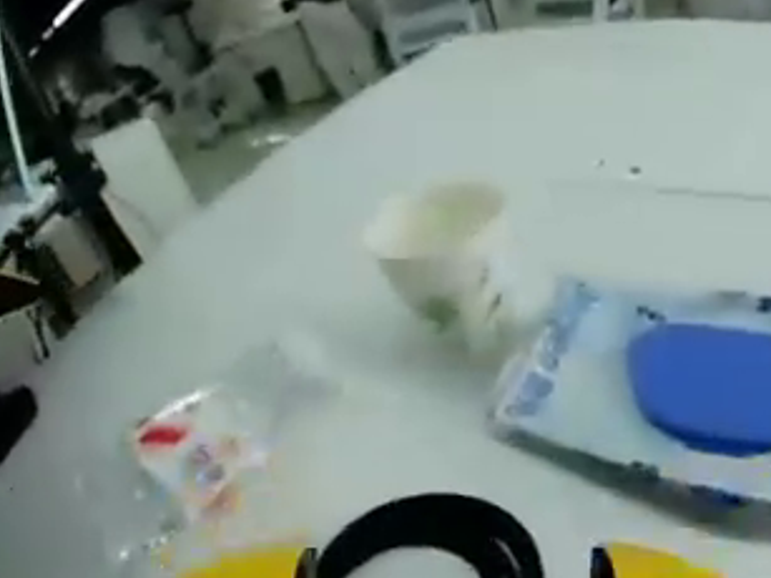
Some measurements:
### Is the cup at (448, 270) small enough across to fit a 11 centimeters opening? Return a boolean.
True

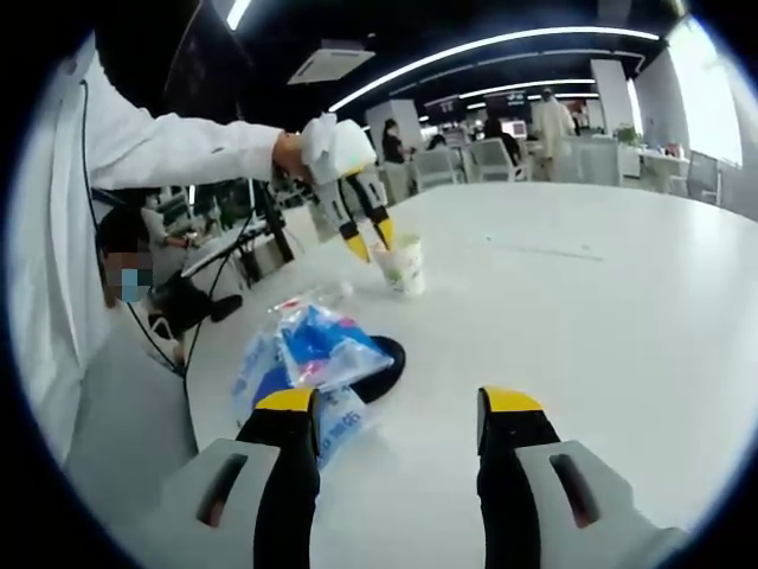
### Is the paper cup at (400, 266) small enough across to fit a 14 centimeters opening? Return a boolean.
True

